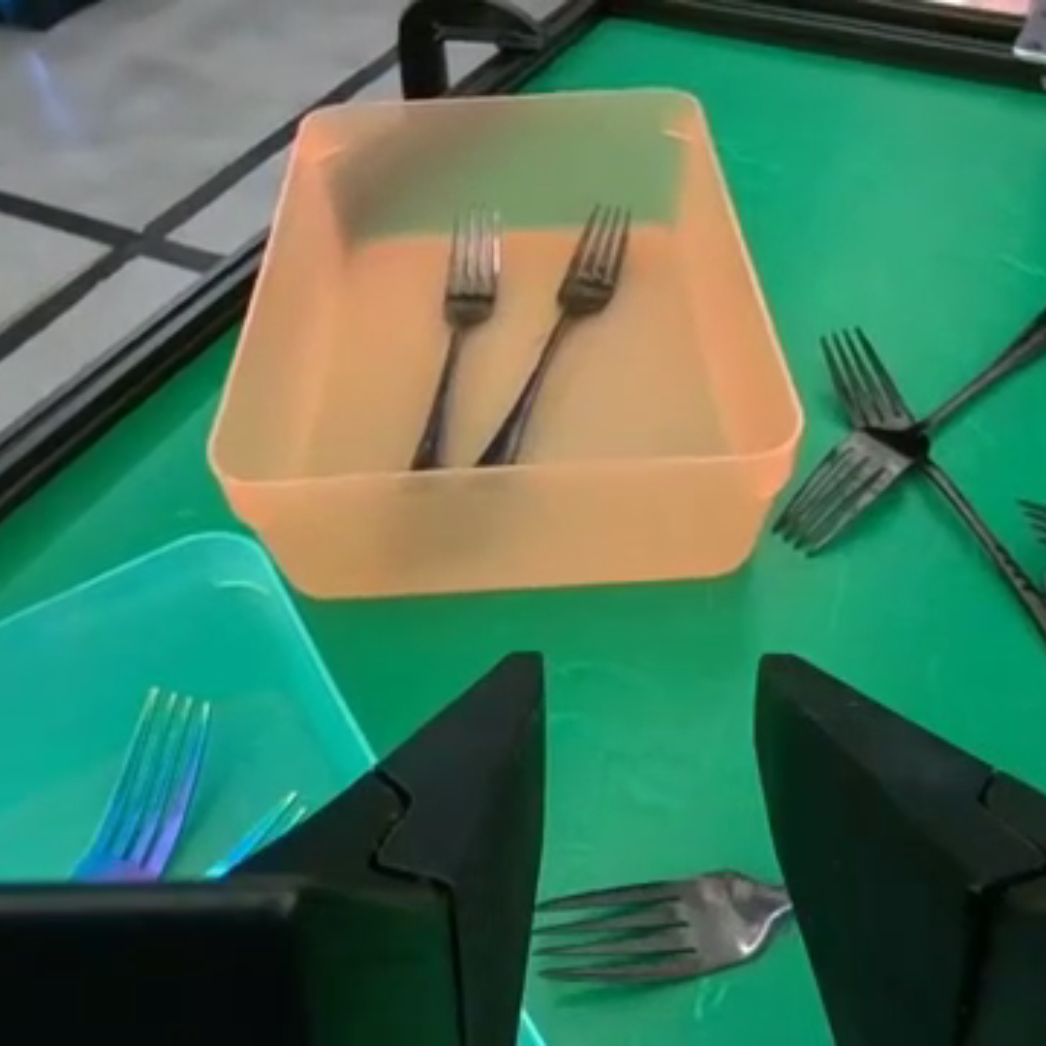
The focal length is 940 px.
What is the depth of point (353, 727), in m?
0.237
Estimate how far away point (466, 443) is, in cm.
38.5
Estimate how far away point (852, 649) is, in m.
0.314
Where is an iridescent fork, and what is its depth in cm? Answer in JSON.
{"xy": [143, 791], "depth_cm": 27.7}
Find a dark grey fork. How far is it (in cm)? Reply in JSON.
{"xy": [658, 928], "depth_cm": 25.4}
